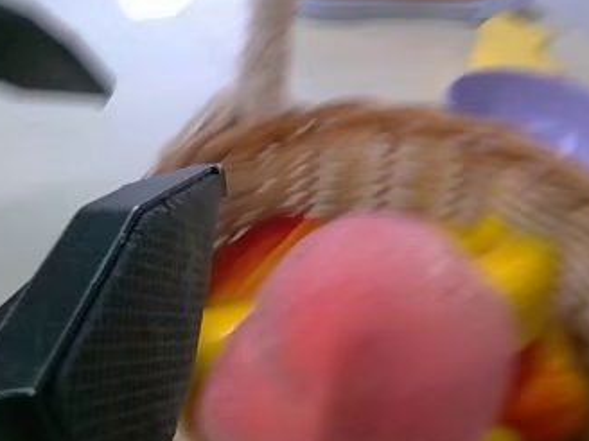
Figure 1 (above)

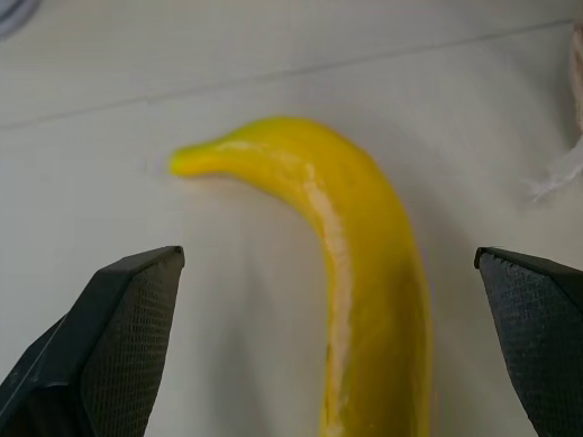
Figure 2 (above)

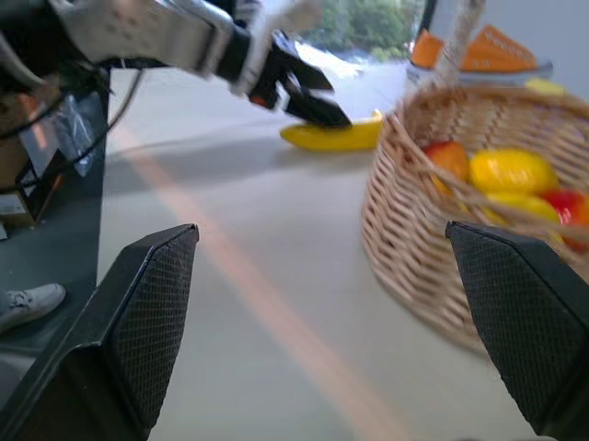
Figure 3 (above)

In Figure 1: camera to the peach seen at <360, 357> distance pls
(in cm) 14.3 cm
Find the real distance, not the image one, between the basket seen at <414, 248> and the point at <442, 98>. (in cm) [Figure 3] 14.6 cm
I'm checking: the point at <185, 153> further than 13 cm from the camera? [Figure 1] yes
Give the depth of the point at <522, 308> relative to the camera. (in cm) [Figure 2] 8.2 cm
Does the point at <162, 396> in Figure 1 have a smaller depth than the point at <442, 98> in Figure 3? yes
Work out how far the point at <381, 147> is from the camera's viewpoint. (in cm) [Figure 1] 28.2 cm
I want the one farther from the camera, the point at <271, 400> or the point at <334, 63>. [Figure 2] the point at <334, 63>
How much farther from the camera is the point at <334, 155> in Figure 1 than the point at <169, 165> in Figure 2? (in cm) 9.4 cm
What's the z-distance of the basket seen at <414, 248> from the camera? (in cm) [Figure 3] 21.3 cm
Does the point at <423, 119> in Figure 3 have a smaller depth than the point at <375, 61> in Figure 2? no
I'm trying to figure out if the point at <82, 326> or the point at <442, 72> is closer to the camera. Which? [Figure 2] the point at <82, 326>
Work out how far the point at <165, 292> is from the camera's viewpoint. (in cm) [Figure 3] 7.5 cm
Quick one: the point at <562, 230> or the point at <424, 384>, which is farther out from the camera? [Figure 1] the point at <562, 230>
